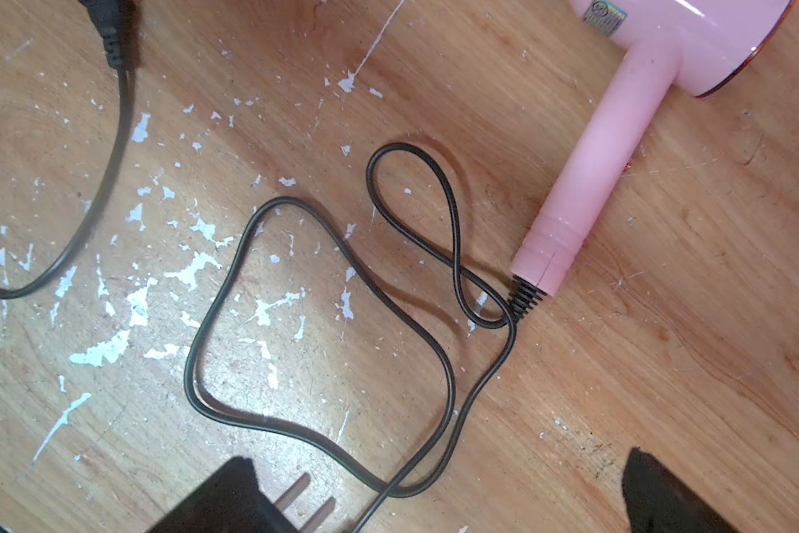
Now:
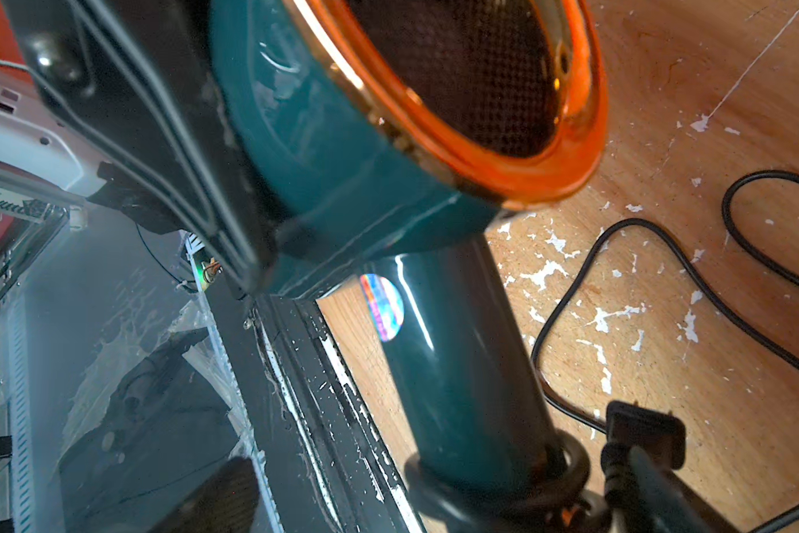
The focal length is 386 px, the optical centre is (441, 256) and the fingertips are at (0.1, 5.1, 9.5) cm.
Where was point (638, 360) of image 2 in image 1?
[302, 348]
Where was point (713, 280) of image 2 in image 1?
[363, 255]
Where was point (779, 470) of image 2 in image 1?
[417, 416]
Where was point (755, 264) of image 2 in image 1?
[397, 234]
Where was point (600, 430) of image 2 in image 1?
[270, 431]
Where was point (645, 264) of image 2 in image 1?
[302, 245]
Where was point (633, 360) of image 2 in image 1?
[297, 349]
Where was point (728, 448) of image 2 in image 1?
[380, 409]
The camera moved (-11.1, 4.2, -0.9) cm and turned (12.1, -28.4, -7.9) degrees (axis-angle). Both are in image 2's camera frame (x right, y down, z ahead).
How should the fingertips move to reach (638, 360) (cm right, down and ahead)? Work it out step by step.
Match in image 1: (302, 348)
Lens distortion: small
Without the rotation = (302, 348) rotated by (-12.1, 28.4, 7.9) degrees = (480, 425)
Shift in x = 480 - 638 = -158 px
Pixels from centre = 480 - 441 = 39 px
Depth = (focal length × move right - pixels from centre × move ahead) / shift = (386 × (-11.1) - 39 × (-0.9)) / (-158) = (-4284.6 - (-35.1)) / (-158) = -4249.5 / (-158) = 26.9 cm
Right of the camera ≈ 13.8 cm
Down from the camera ≈ 6.8 cm
Offset = (right, down, depth) - fingertips = (13.8, 6.8, 26.9) - (0.1, 5.1, 9.5) = (13.7, 1.7, 17.4) cm
Between the fingers? no
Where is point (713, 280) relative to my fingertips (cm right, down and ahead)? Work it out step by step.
Match in image 1: (363, 255)
Lens distortion: small
Without the rotation = (363, 255) rotated by (-12.1, 28.4, 7.9) degrees = (554, 343)
Shift in x = 554 - 713 = -159 px
Pixels from centre = 554 - 441 = 113 px
Depth = (focal length × move right - pixels from centre × move ahead) / shift = (386 × (-11.1) - 113 × (-0.9)) / (-159) = (-4284.6 - (-101.7)) / (-159) = -4182.9 / (-159) = 26.3 cm
Right of the camera = (x - centre x) × depth / focal length = (713 - 441) × 26.3 / 386 = 18.5 cm
Down from the camera = (y - centre y) × depth / focal length = (280 - 256) × 26.3 / 386 = 1.6 cm
Offset = (right, down, depth) - fingertips = (18.5, 1.6, 26.3) - (0.1, 5.1, 9.5) = (18.4, -3.5, 16.8) cm
Between the fingers? no
